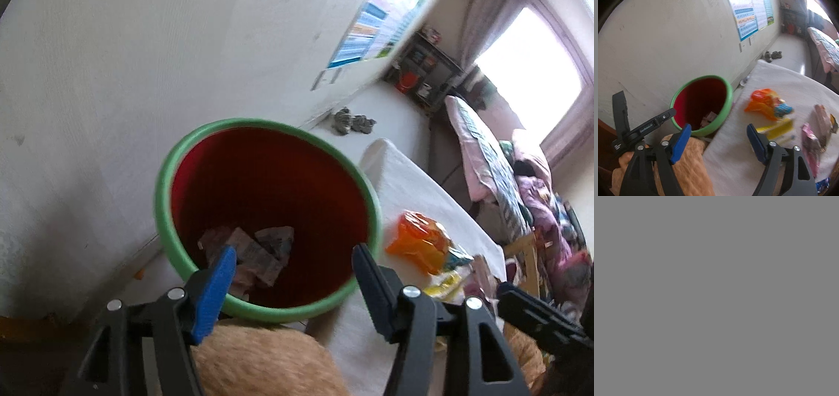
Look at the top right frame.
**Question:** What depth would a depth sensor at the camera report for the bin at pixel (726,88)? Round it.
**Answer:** approx. 29 centimetres

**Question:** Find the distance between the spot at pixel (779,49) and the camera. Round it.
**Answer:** approx. 103 centimetres

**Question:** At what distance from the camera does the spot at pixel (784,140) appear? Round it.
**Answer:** approx. 16 centimetres

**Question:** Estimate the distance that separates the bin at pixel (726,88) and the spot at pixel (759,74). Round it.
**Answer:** approx. 16 centimetres

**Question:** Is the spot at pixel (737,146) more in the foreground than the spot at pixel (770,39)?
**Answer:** yes

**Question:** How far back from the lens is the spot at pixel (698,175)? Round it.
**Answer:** approx. 16 centimetres

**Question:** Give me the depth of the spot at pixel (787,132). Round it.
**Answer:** approx. 17 centimetres

